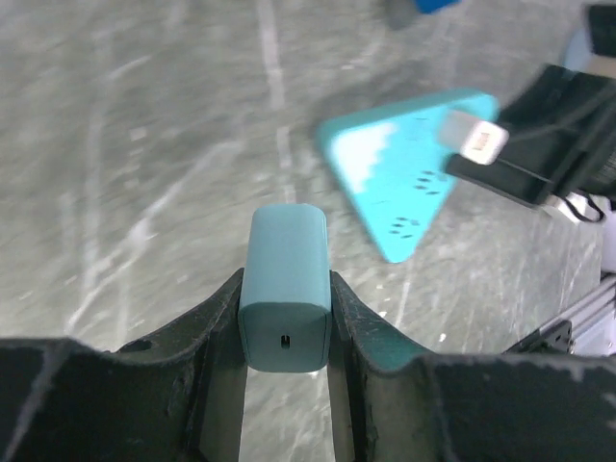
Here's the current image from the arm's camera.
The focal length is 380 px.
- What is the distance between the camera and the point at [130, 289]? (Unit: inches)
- Its depth is about 9 inches.
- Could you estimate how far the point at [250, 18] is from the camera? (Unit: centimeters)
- Somewhere near 26 centimeters.
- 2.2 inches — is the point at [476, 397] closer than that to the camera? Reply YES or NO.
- YES
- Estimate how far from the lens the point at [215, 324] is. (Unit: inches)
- Depth: 4 inches.
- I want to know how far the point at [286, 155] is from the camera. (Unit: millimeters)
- 286 millimeters from the camera.
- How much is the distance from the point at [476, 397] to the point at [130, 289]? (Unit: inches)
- My estimate is 10 inches.
